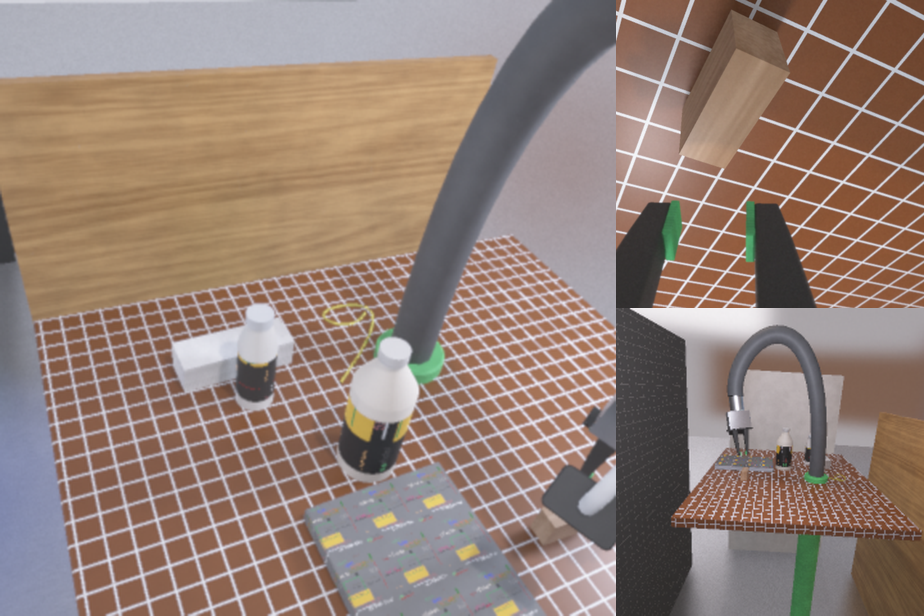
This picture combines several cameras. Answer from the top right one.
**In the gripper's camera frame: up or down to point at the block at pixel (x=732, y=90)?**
up

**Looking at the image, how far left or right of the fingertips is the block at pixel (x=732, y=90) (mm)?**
right by 4 millimetres

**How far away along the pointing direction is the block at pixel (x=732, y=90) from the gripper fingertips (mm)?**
49 millimetres

